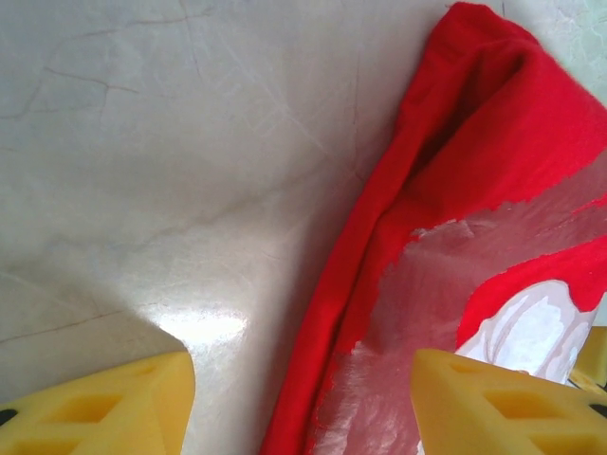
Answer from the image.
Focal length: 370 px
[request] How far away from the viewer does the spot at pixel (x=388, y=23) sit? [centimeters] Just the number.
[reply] 8.8
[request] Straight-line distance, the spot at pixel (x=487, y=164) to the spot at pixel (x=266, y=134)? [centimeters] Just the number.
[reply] 5.3
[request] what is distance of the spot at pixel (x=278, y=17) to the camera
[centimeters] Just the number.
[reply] 7.3
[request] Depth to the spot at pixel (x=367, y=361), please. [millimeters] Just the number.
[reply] 101
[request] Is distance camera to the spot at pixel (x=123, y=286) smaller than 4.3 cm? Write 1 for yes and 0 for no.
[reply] 0
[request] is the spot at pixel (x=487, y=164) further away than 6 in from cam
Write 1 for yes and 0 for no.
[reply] 0
